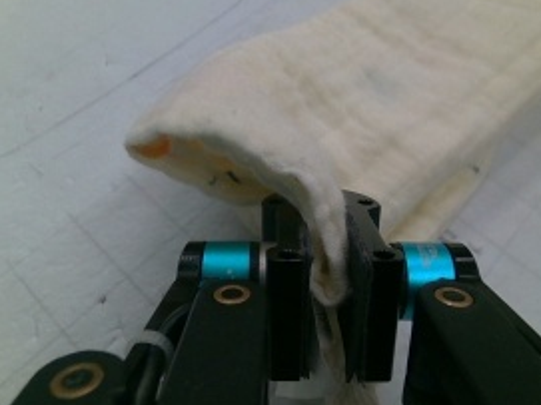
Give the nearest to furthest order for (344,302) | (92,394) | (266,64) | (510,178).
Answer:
1. (92,394)
2. (344,302)
3. (266,64)
4. (510,178)

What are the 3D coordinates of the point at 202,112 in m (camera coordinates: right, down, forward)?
(-0.015, -0.020, 0.095)

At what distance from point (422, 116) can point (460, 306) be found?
0.054 meters

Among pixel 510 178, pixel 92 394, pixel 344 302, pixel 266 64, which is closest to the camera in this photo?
pixel 92 394

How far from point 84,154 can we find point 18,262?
38 millimetres

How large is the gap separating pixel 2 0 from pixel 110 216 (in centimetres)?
11.0

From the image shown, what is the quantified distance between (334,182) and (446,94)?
0.044m

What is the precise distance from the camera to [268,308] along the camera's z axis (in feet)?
0.245

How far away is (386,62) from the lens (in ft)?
0.405

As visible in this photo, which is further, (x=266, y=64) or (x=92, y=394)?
(x=266, y=64)

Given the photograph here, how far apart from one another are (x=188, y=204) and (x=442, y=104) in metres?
0.074

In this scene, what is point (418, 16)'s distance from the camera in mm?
139

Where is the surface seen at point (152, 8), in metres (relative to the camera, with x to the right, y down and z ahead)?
(-0.046, -0.076, 0.171)

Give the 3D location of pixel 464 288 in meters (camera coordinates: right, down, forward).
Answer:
(0.033, 0.015, 0.073)

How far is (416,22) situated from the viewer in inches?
5.37

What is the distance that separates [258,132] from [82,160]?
70 mm

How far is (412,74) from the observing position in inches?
4.69

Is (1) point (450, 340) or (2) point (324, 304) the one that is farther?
(2) point (324, 304)

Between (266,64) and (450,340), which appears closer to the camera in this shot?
(450,340)

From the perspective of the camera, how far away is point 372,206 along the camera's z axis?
8.8 centimetres

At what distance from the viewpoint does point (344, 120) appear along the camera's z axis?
4.24 inches

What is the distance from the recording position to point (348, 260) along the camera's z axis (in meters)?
0.086

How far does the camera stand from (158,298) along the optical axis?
115mm
